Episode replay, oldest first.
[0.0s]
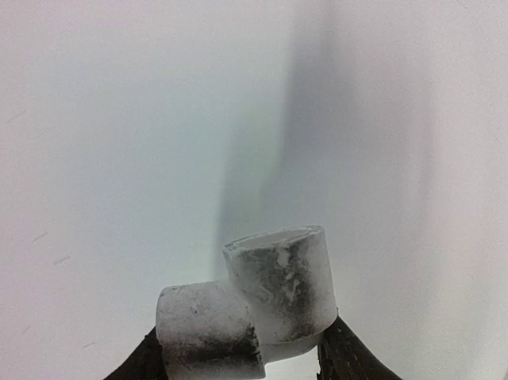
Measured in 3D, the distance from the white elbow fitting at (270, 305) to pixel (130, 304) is 0.12 m.
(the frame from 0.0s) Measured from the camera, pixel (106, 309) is 0.16 m away.
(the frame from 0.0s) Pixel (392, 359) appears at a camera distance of 0.13 m.
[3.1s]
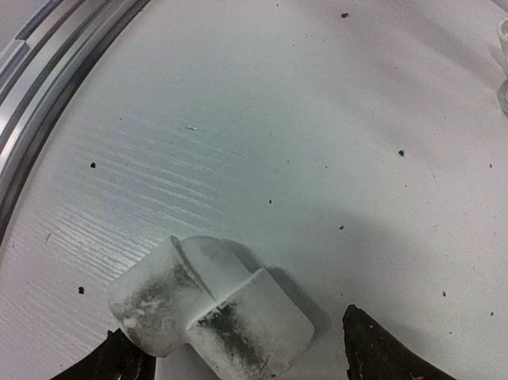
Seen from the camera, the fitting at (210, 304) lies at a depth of 0.08 m.
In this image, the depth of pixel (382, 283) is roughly 0.11 m.
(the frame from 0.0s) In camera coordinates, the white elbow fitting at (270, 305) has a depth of 0.08 m.
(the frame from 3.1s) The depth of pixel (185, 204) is 0.12 m.
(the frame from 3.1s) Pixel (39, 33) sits 0.14 m from the camera.
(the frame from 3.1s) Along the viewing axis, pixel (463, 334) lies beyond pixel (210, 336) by 0.03 m.
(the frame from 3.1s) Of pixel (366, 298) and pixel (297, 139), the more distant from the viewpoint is pixel (297, 139).
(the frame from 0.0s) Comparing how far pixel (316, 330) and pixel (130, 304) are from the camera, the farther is pixel (130, 304).
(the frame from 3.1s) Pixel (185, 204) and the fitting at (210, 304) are 0.06 m apart.
